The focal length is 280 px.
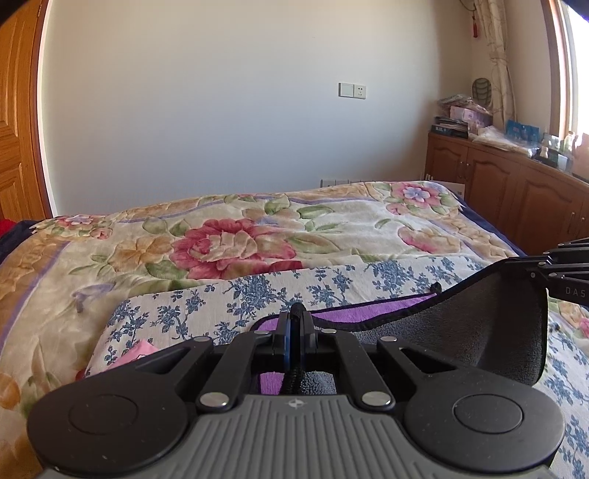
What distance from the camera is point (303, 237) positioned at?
0.603m

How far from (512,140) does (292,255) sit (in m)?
1.428

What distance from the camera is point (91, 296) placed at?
0.379 m

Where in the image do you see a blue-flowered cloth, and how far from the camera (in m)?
(258, 295), 0.392 m

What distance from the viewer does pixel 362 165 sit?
1.591 meters

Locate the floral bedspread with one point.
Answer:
(236, 243)

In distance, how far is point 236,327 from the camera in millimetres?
331

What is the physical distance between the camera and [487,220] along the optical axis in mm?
1195

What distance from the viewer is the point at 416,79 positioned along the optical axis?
1.359m

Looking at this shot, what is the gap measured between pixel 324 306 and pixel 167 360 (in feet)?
1.002

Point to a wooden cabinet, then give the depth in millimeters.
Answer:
(515, 192), 976 millimeters

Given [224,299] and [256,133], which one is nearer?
[224,299]

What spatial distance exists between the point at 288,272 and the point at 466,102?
1.625m

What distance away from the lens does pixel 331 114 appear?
1.403 m

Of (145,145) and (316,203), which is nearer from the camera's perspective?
(316,203)

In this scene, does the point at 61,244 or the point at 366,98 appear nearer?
the point at 61,244

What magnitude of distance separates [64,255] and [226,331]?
472 mm

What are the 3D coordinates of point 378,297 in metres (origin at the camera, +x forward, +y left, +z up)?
(0.389, -0.120, -0.063)

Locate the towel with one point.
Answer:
(372, 313)

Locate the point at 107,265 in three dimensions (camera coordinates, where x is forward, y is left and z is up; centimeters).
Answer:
(47.9, 40.0, -2.2)

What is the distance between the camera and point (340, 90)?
134.0 centimetres
